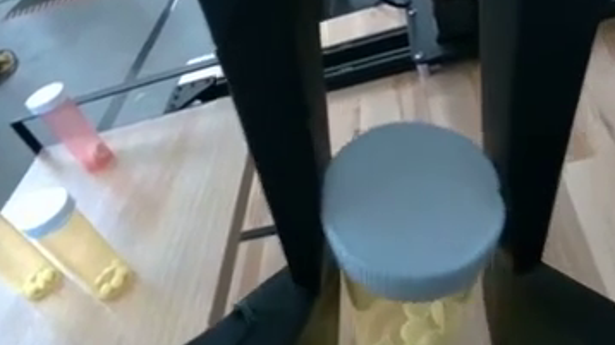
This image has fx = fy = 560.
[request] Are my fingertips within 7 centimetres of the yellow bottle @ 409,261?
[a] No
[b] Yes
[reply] b
